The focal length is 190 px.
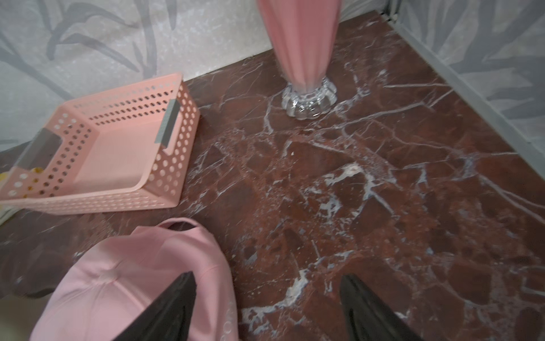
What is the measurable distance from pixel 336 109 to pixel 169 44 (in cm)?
39.7

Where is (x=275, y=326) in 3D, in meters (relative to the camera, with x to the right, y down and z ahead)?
(0.010, 0.153, 0.204)

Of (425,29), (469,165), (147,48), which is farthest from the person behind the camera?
(147,48)

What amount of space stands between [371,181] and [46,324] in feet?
1.133

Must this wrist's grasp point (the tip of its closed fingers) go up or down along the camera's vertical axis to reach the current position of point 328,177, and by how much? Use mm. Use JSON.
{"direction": "up", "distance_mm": 43}

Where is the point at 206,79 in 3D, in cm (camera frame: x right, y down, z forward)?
(-13.9, -20.0, 44.7)

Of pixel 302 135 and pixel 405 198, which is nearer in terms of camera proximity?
pixel 405 198

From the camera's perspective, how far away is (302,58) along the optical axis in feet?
0.788

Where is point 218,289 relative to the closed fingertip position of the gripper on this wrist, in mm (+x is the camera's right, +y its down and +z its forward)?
(-49, 61, 99)

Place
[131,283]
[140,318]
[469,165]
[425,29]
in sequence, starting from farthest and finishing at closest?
1. [425,29]
2. [469,165]
3. [131,283]
4. [140,318]

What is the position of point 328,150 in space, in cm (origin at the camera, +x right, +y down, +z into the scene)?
(9.2, -3.0, 28.4)

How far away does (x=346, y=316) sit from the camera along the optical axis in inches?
3.52

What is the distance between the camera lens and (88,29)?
1.286 feet

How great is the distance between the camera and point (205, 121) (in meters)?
0.381

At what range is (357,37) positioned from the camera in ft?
1.253

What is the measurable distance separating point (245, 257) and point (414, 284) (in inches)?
7.21

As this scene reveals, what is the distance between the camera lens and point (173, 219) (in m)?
0.282

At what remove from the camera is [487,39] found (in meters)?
0.286

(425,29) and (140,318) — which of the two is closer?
(140,318)

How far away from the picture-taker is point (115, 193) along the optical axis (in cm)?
23.9

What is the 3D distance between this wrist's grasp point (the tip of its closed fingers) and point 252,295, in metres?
0.153

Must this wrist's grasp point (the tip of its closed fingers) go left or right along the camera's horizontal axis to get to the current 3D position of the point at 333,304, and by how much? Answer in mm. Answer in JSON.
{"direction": "right", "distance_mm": 70}

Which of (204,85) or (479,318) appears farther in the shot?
(204,85)

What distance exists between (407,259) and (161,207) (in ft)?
1.085

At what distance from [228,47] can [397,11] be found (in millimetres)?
387

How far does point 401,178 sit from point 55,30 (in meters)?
0.669

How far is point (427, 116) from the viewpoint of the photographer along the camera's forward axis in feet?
0.883
